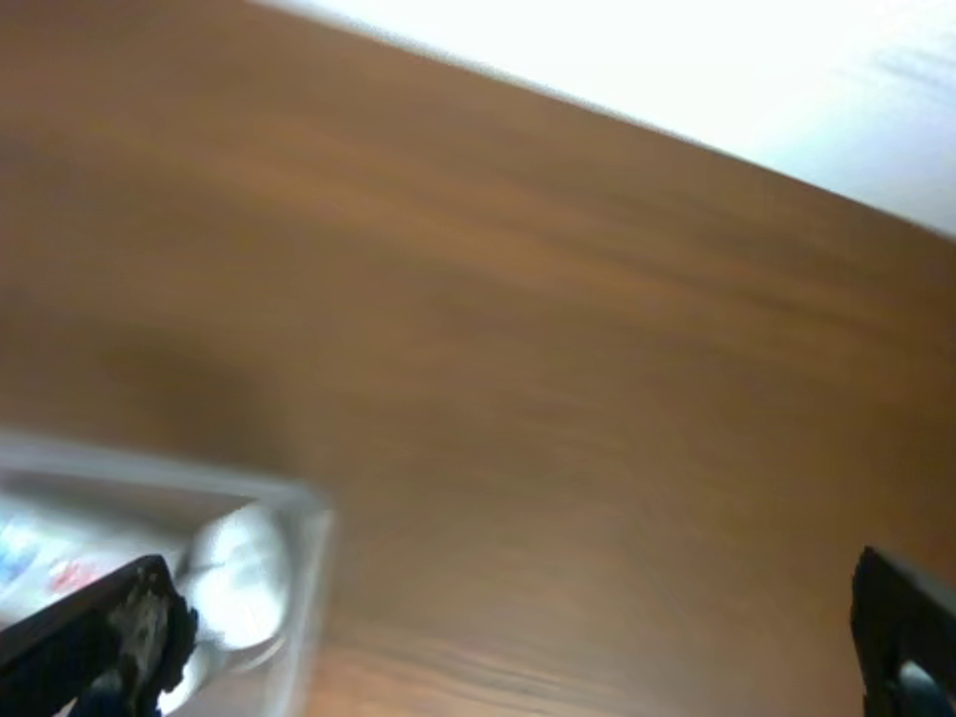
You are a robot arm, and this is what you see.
Q: Depth reading at the container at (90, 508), in centimetres?
A: Approx. 37.9cm
Q: The container: left or right of the hand?
A: Left
